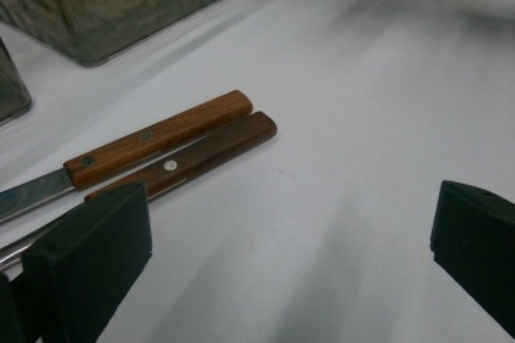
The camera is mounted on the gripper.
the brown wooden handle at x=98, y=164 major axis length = 9.6 cm
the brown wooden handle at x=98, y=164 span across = 1.5 cm
